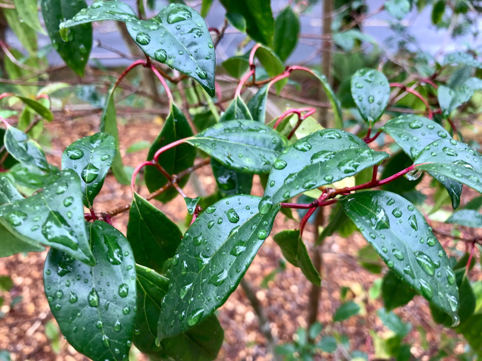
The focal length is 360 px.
Input: So how far away from us is the small green leaflet at x=212, y=260 in this picture? Answer in millimetres. Leave out the unit.
Output: 158
